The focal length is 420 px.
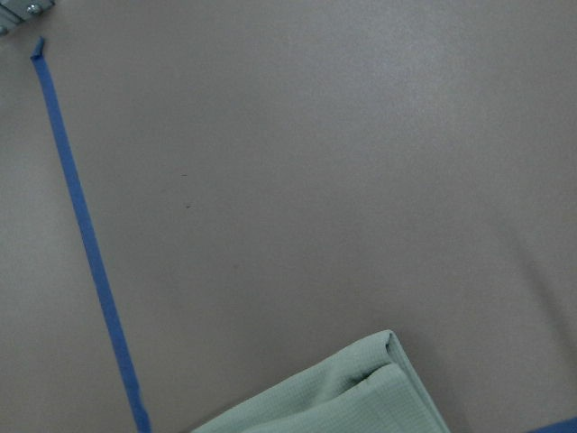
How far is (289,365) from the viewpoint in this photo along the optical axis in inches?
9.20

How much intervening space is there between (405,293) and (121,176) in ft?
0.637

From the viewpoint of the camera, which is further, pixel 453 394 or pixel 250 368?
pixel 250 368

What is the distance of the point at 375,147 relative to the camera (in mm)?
241

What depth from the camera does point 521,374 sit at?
0.677 feet

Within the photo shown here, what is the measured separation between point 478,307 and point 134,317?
0.199 meters

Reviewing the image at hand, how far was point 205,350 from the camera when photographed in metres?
0.246

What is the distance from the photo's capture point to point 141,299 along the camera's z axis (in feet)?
0.854

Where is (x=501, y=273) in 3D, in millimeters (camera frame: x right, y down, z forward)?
(109, 30, 215)

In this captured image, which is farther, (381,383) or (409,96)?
(409,96)

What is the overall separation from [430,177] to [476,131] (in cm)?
3.5

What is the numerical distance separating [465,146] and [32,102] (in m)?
0.298

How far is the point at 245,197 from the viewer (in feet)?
0.834

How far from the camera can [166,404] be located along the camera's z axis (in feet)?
0.809

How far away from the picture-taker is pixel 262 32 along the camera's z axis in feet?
0.880

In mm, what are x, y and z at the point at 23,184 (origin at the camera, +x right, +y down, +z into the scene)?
(-188, -22, 295)

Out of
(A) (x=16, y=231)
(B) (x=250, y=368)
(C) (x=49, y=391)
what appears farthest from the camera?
(A) (x=16, y=231)

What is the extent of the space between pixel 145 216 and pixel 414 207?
0.166 meters

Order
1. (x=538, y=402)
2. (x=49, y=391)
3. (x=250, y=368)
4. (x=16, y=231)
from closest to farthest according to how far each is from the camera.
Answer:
(x=538, y=402), (x=250, y=368), (x=49, y=391), (x=16, y=231)

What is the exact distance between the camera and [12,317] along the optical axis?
0.281m

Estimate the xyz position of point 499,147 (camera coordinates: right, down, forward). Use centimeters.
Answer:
(11.3, -3.6, 22.5)

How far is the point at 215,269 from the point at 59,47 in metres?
0.206

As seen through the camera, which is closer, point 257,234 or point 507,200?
point 507,200
